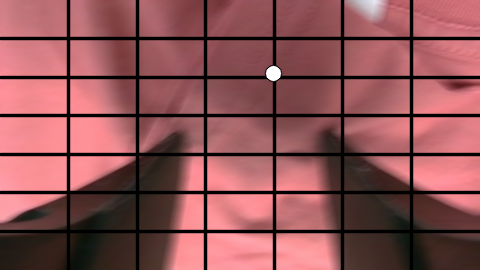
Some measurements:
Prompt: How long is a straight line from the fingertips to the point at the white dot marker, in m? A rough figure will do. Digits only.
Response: 0.03

